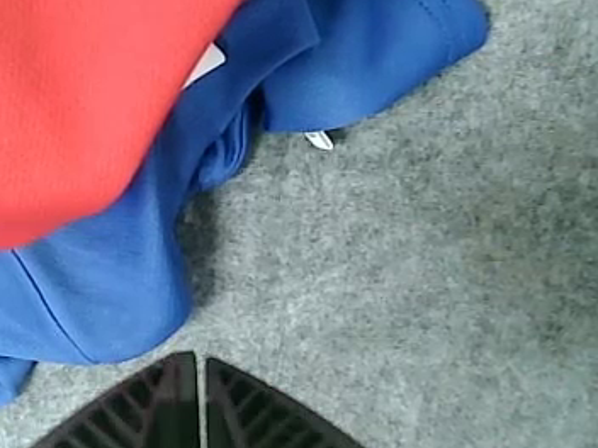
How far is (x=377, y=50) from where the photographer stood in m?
0.224

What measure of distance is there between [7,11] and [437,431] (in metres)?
0.172

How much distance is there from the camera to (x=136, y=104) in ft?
0.459

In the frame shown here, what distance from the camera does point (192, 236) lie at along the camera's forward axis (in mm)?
251

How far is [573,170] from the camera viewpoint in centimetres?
23.8

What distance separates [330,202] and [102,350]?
0.279 ft

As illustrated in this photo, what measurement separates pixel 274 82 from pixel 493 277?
8.9cm

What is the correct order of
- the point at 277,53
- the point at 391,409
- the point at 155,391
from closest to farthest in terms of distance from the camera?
the point at 155,391, the point at 277,53, the point at 391,409

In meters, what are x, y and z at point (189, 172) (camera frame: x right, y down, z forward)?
(-0.033, -0.016, 0.233)

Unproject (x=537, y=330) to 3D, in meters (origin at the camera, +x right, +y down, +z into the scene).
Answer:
(0.071, 0.032, 0.235)

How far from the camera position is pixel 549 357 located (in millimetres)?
234

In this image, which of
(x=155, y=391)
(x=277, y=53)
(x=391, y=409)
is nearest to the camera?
(x=155, y=391)

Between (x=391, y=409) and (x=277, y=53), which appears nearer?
(x=277, y=53)

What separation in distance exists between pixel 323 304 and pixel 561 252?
0.239 ft

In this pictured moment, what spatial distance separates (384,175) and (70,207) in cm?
12.2

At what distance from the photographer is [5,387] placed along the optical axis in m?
0.249

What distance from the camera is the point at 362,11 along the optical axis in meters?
0.227

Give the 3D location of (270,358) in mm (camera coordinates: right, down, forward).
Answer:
(-9, 43, 244)

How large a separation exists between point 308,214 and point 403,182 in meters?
0.032

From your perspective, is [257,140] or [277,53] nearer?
[277,53]

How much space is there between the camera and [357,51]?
0.727ft

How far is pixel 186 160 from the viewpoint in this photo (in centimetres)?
23.0

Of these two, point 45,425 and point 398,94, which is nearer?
point 398,94
